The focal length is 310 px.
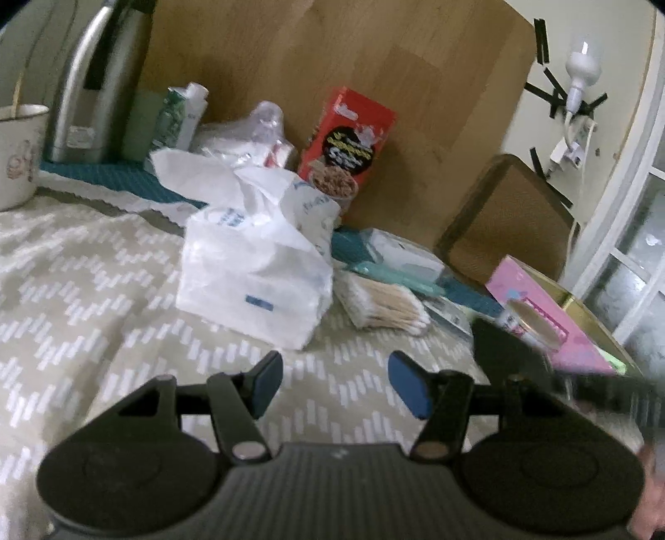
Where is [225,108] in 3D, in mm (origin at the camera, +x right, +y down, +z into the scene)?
(-171, -264, 387)

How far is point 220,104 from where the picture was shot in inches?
15.01

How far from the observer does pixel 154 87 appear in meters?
0.338

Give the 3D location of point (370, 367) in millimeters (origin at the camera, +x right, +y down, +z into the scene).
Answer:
(20, 54, 198)

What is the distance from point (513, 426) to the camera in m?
0.061

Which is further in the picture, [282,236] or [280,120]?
[280,120]

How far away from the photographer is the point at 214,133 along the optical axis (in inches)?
13.79

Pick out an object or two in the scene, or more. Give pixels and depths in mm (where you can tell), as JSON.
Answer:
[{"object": "steel thermos", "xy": [96, 83]}, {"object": "red cereal box", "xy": [345, 145], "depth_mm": 350}, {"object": "white soft tissue pack", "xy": [254, 265], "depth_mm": 153}, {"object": "white mug", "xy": [16, 153]}, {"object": "small carton", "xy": [179, 116], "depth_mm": 290}, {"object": "patterned tablecloth", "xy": [83, 291], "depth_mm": 131}]

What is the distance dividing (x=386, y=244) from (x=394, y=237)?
3.9cm

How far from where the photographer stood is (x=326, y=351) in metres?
0.193

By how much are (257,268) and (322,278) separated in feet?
0.113

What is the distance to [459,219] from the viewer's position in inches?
21.21

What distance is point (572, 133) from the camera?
43.0 centimetres

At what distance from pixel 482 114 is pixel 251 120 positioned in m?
0.381

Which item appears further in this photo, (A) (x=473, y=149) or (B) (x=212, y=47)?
(A) (x=473, y=149)

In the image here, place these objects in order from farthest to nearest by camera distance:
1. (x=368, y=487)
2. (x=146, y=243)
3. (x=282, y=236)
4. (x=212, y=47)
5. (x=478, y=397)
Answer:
(x=212, y=47) > (x=146, y=243) > (x=282, y=236) > (x=478, y=397) > (x=368, y=487)

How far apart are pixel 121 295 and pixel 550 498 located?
0.200 m

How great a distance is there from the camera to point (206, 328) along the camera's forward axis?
0.161 metres
